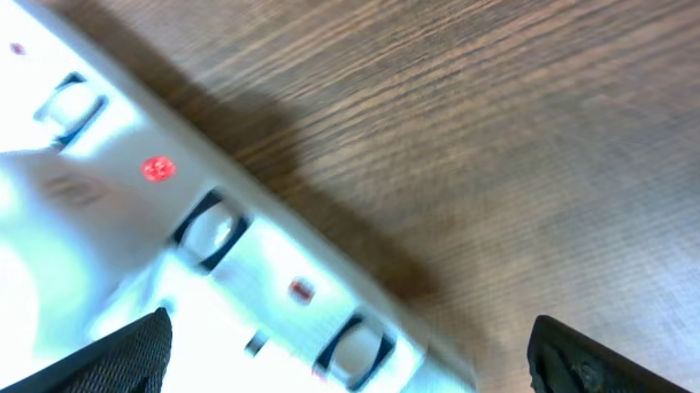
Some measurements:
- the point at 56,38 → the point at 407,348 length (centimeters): 13
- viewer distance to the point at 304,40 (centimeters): 11
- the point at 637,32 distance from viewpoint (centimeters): 10
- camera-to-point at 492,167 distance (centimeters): 11
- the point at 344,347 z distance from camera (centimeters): 10
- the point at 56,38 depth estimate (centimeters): 11
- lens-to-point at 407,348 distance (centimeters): 10
